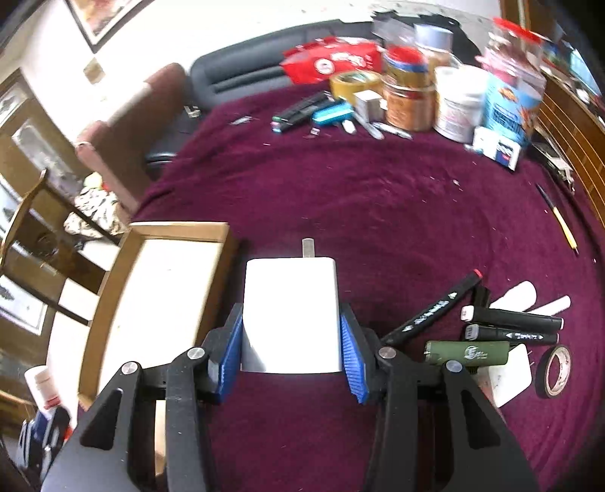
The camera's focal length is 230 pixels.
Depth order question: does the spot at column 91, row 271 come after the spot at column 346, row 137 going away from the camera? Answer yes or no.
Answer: Yes
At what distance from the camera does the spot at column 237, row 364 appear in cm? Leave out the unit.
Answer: 8.4
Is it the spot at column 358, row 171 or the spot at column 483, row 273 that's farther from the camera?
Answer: spot at column 358, row 171
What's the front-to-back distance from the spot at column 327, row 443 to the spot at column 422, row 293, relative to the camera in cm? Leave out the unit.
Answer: 4.6
